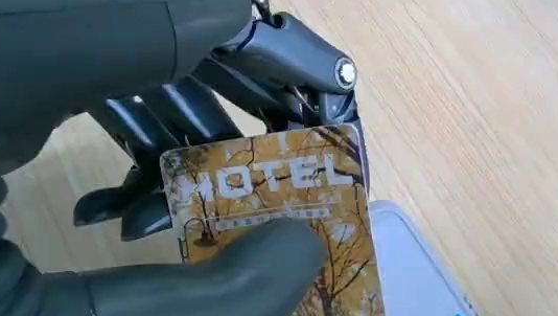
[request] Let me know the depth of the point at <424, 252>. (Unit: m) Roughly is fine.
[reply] 0.20
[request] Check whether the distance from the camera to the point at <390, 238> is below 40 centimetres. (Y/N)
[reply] Y
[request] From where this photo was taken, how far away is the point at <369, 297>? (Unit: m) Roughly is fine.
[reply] 0.11
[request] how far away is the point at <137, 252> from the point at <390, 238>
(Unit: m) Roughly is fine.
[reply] 0.11
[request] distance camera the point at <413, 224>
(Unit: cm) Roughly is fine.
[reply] 21
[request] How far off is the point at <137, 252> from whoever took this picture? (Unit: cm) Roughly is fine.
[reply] 18
